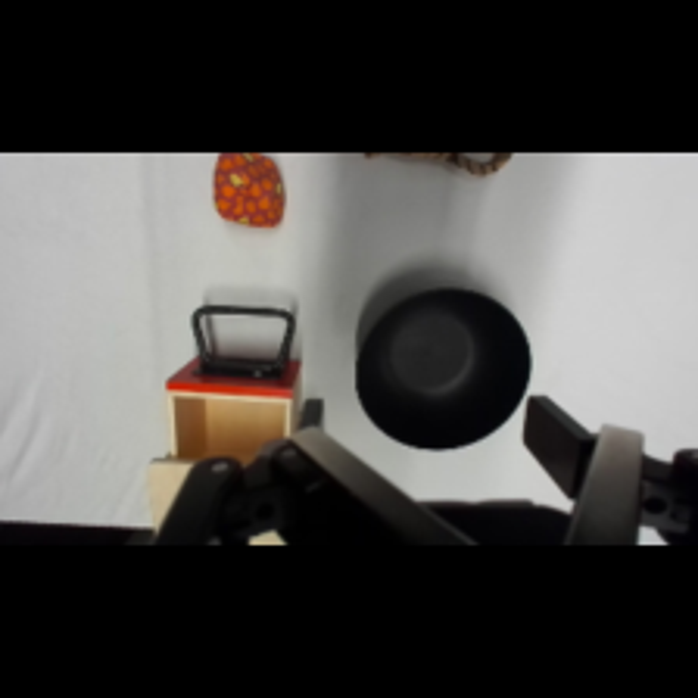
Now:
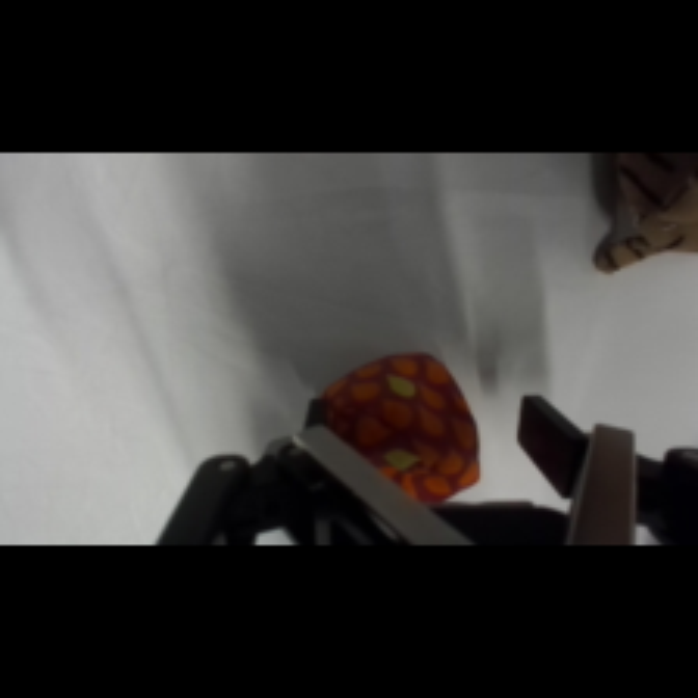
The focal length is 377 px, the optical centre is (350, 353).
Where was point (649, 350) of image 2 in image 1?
[380, 205]
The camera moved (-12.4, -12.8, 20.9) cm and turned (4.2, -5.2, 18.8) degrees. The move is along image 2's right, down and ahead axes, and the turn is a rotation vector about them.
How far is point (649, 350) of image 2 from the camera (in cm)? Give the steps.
Same point in image 1: (380, 205)
Lens distortion: small
Without the rotation = (380, 205) rotated by (-4.2, 5.2, -18.8) degrees = (369, 228)
Parallax in x = 369 - 649 = -280 px
Pixels from centre = 369 - 350 = 19 px
Depth = (focal length × move right - pixels from centre × move ahead) / parallax = (377 × (-12.4) - 19 × 20.9) / (-280) = (-4674.8 - 397.1) / (-280) = -5071.9 / (-280) = 18.1 cm
